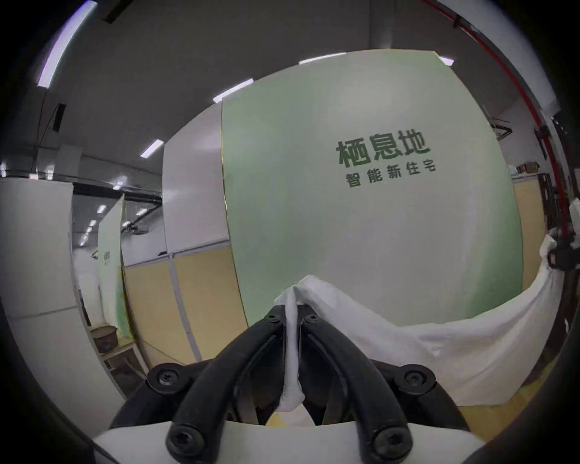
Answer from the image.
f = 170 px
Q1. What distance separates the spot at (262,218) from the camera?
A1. About 555mm.

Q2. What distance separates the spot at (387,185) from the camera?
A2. About 435mm.

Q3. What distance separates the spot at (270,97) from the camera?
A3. About 560mm.

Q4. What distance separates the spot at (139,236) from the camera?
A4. About 5948mm.

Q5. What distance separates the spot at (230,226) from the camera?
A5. About 595mm.

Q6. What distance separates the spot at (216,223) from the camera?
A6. About 626mm.

